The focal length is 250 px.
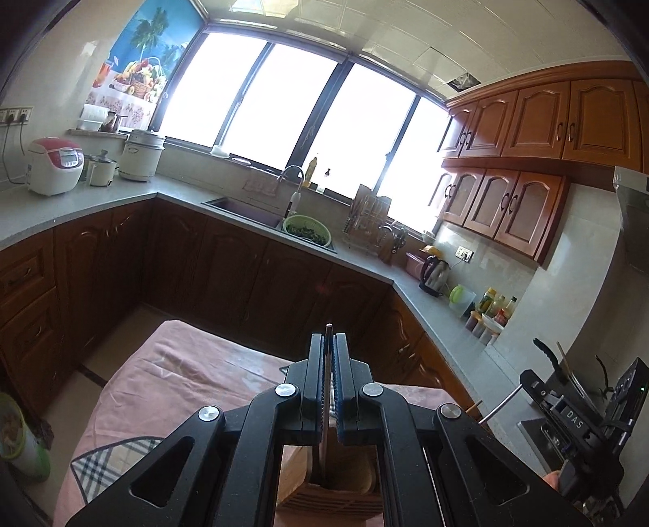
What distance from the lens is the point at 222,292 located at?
1.341 metres

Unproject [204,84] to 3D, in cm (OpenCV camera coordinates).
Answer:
(-94.0, -152.5, 139.1)

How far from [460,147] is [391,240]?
877 mm

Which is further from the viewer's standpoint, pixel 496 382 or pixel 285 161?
pixel 285 161

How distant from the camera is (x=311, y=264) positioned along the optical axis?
1301 millimetres

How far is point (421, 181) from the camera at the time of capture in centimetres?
184.3

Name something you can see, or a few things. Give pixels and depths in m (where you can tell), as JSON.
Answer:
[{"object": "pink cloth", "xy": [183, 377], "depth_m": 0.341}, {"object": "bright windows", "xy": [284, 106]}, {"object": "grey counter", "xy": [122, 199], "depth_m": 0.810}, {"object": "wooden utensil holder", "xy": [331, 493]}, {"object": "dark chopstick", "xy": [325, 405]}]

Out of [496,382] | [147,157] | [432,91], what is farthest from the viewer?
[432,91]

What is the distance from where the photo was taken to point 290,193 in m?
1.694

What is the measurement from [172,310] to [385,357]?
49.31 inches

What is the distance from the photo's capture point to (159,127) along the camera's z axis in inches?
53.21

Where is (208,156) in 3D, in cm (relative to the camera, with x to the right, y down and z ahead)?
(-84.4, -89.6, 157.3)

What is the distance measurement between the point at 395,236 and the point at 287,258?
0.918 m

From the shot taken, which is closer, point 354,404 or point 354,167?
point 354,404

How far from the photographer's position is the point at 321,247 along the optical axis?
1368mm

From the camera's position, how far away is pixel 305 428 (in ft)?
0.221

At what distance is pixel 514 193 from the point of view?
3.306 ft

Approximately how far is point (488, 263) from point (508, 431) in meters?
1.232
